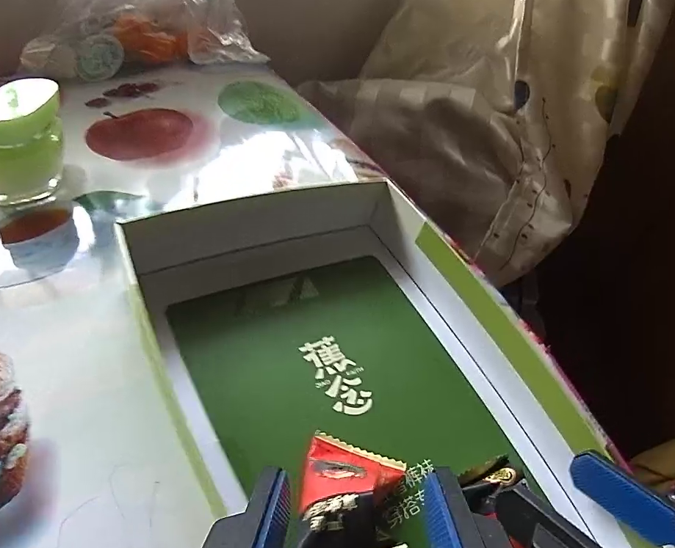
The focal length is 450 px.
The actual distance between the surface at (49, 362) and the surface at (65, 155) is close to 17.3 cm.
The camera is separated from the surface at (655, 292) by 69.2 cm.
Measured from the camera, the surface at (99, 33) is 34.2 cm away.
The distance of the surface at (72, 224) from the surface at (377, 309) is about 17.7 cm.
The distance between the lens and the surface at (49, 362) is 16.6 cm.
